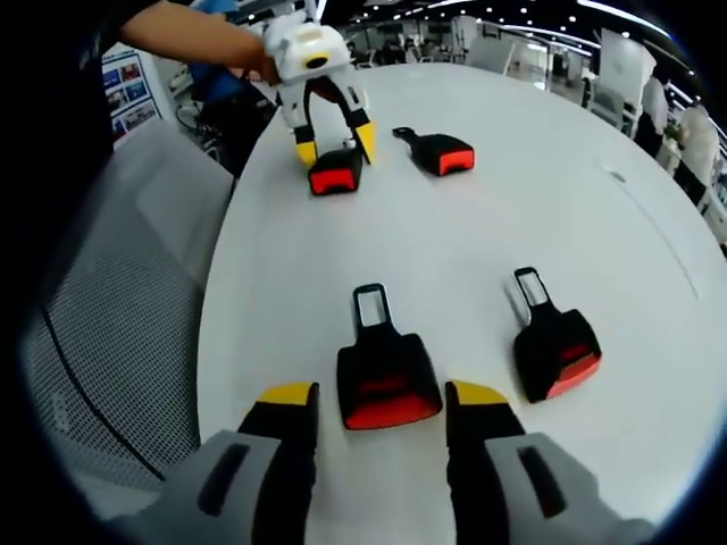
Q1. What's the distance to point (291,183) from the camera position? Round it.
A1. 0.27 m

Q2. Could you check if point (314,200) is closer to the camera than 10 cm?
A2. nope

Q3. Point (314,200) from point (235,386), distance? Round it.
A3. 0.19 m

